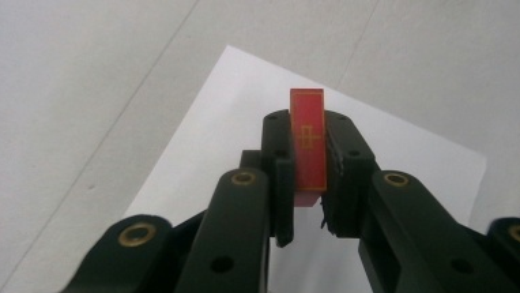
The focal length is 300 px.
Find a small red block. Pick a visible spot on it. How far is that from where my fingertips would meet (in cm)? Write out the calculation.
Where the fingertips would meet: at (296, 150), depth ≈ 10.8 cm
Small red block: at (308, 145), depth ≈ 10.5 cm
Forward = object depth − fingertip depth = 10.5 − 10.8 = -0.3 cm
Right of the fingertips ≈ 0.4 cm
Down from the fingertips ≈ -0.2 cm
Straight-line distance = √(forward² + right² + down²) = √((-0.3)² + 0.4² + (-0.2)²) = 0.5 cm
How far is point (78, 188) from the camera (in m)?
0.14
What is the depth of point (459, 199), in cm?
14.4
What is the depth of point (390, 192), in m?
0.07
